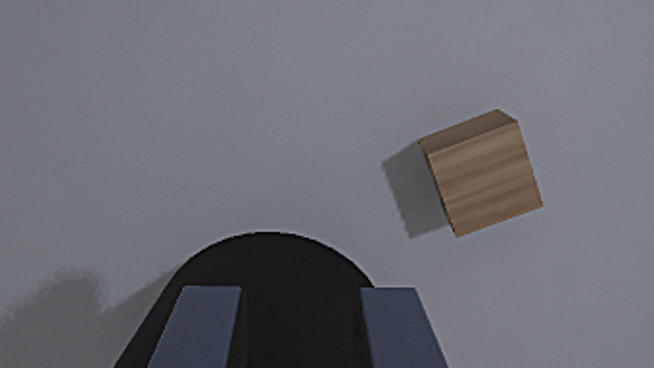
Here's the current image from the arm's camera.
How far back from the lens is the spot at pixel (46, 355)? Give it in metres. The camera is 0.229m from the spot at pixel (46, 355).
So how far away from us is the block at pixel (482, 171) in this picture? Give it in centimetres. 18.7cm from the camera.
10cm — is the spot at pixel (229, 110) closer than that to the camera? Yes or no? No.
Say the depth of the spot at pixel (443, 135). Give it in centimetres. That's 20.1cm.
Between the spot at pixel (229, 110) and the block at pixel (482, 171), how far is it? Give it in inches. It's about 3.0in.
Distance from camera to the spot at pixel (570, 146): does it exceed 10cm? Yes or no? Yes.
